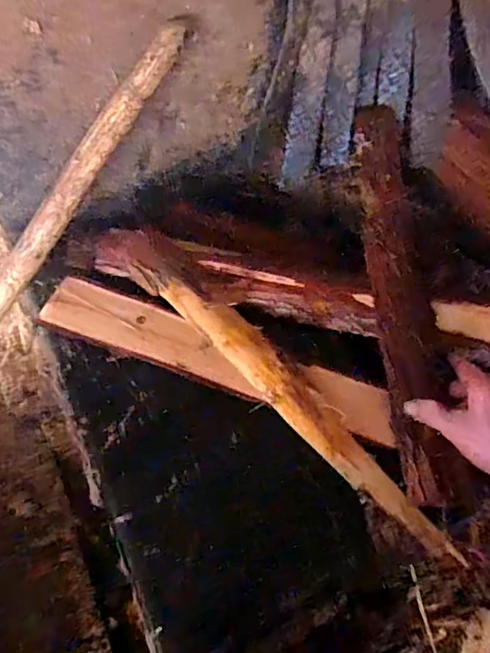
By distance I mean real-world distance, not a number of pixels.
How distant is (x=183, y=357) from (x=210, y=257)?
13.5 cm

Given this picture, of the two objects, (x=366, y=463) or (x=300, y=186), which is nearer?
(x=366, y=463)

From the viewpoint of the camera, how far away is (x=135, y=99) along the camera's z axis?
52.6 cm

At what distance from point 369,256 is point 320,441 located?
0.235 metres

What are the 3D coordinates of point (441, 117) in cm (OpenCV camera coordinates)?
(26.1, -27.8, 66.4)

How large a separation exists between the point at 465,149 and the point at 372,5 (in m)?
0.212

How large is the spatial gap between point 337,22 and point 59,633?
4.359 ft

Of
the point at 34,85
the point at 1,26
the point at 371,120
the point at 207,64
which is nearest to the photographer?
the point at 1,26

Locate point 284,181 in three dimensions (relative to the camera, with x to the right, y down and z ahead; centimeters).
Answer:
(5.7, -21.0, 72.4)

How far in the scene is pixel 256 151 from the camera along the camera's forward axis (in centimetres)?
69.5

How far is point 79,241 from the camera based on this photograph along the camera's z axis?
65.4 centimetres

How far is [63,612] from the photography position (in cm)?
116.9

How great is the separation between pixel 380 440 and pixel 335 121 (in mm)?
423

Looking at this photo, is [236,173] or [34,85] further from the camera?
[236,173]

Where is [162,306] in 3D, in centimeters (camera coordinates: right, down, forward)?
(-9.9, -2.4, 59.7)

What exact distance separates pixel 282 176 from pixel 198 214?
131 millimetres

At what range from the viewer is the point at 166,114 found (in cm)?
59.8

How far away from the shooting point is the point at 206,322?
22.59 inches

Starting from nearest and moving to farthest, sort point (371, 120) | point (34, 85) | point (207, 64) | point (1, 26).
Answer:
point (1, 26) < point (34, 85) < point (207, 64) < point (371, 120)

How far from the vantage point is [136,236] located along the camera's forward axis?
60.4cm

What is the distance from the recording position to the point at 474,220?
660 millimetres

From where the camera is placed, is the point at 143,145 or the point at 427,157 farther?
the point at 427,157

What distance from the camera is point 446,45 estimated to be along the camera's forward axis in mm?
647
